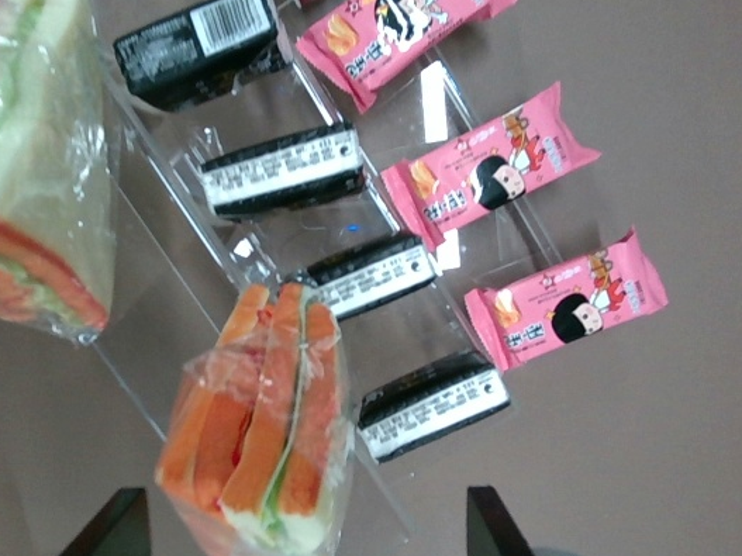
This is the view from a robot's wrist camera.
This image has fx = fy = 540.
To line the gripper up with the green-filled sandwich at x=3, y=152, it needs to move 9 cm left.
